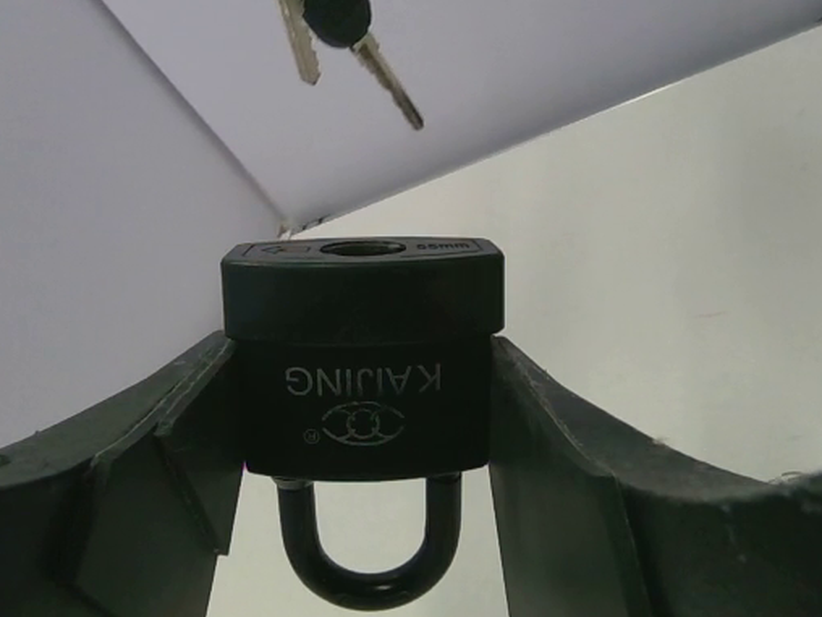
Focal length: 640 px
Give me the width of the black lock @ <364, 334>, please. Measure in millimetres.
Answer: I'd estimate 49 millimetres.
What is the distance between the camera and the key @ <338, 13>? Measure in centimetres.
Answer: Somewhere near 18.3 centimetres.
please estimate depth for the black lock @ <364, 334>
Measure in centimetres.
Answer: Depth: 11.8 centimetres.
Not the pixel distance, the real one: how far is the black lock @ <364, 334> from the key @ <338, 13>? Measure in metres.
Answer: My estimate is 0.109 metres.
